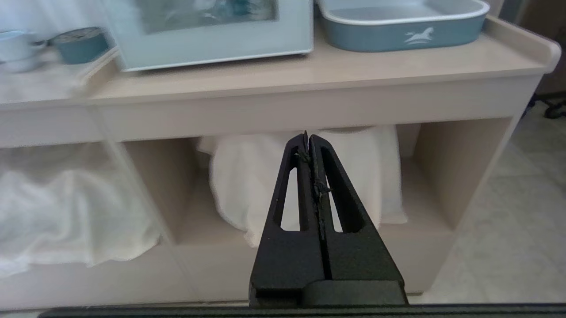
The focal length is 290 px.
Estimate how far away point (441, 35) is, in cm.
57.3
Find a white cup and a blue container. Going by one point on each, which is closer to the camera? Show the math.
White cup: pixel (18, 49), depth ≈ 61.5 cm
Blue container: pixel (370, 25), depth ≈ 55.6 cm
Depths: 55.6 < 61.5
Closer to the camera: blue container
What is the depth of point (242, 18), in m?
0.528
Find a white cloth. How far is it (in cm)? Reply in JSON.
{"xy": [75, 220], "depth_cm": 82.1}
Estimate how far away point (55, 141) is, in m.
0.585
